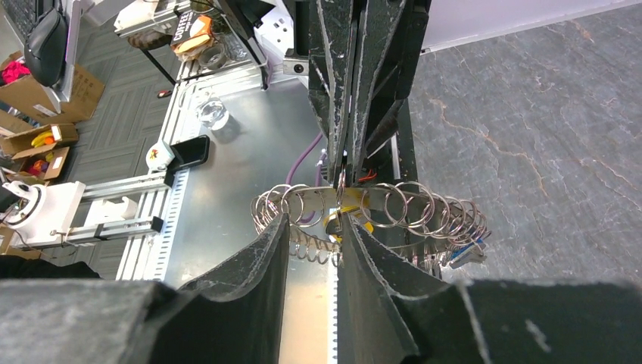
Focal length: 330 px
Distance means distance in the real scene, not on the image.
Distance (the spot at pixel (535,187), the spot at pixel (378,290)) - 532 mm
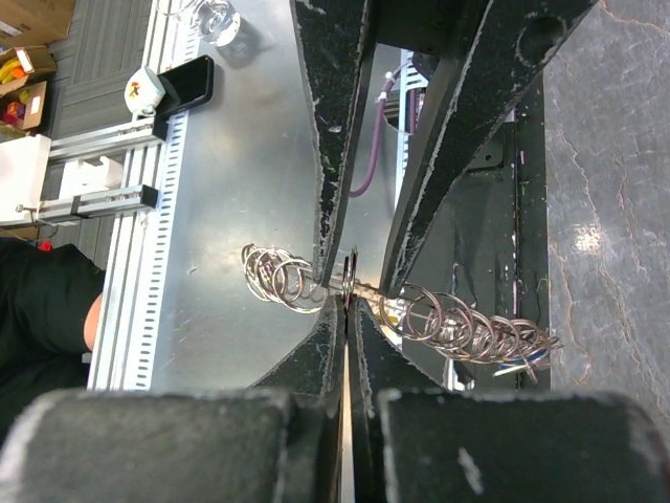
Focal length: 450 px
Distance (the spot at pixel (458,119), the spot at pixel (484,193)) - 389 mm
